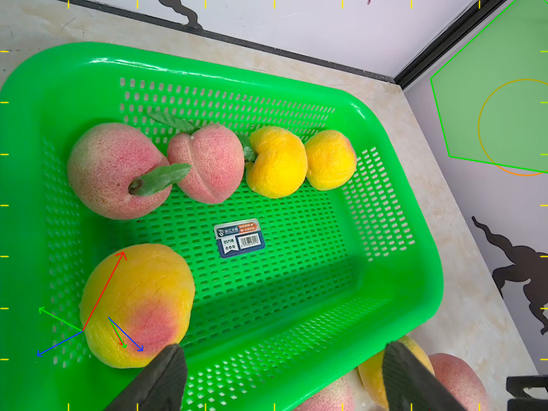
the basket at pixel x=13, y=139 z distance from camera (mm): 156
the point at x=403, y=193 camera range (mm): 333
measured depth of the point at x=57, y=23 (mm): 297
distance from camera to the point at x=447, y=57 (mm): 654
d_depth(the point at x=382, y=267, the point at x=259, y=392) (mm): 172
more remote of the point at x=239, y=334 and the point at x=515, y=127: point at x=515, y=127
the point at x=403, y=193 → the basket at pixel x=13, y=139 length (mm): 353
